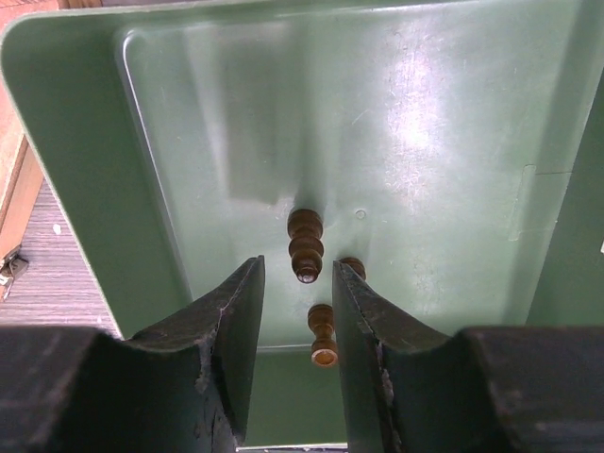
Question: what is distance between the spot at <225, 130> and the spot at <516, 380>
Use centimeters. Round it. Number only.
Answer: 15

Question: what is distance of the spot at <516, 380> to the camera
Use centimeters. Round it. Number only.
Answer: 3

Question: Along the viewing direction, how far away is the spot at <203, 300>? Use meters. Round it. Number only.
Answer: 0.10

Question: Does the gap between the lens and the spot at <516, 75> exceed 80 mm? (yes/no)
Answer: yes

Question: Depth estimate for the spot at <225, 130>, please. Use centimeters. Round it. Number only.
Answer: 16

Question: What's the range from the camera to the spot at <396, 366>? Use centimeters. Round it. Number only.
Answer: 5

